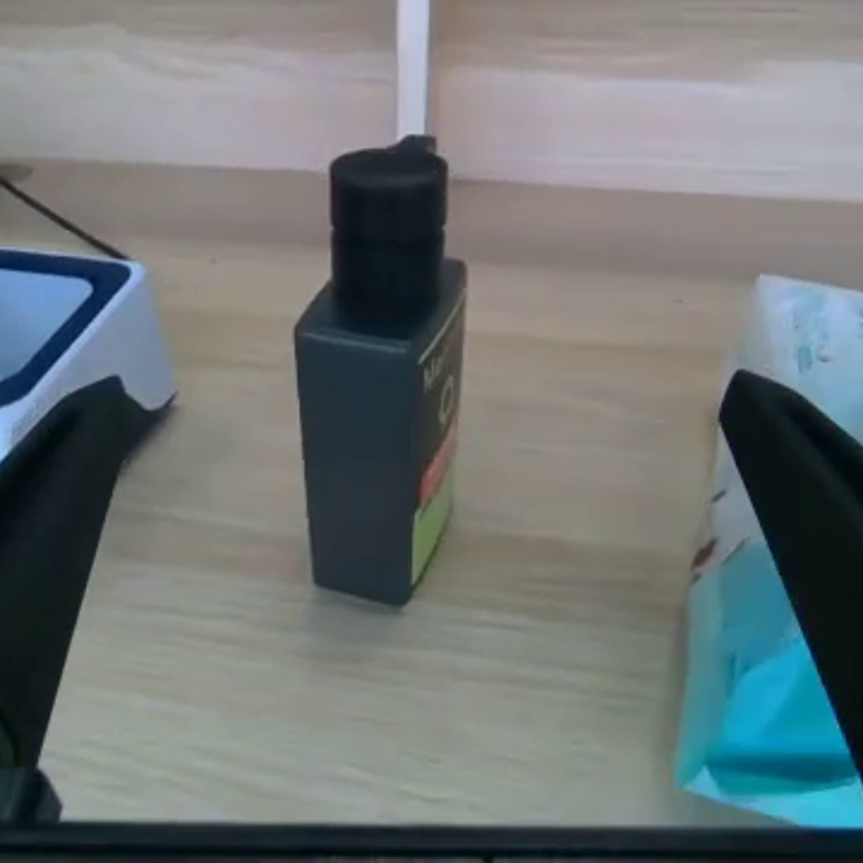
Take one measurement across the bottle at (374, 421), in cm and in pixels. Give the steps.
Actual size ≈ 14.1 cm
Edge pixels: (365, 599), (390, 146)
Size in the image = √((390 − 365)² + (599 − 146)²) = 454 px
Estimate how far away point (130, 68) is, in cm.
57.9
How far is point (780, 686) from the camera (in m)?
0.168
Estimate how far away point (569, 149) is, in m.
0.552
